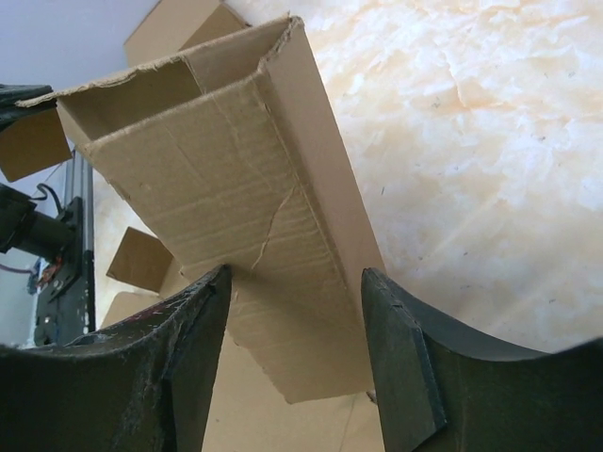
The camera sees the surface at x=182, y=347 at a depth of 90 mm.
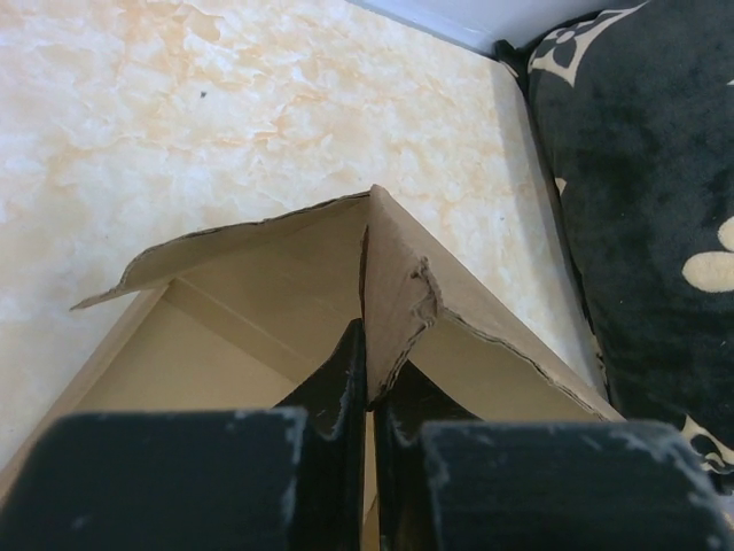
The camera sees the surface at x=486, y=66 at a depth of 584 mm.
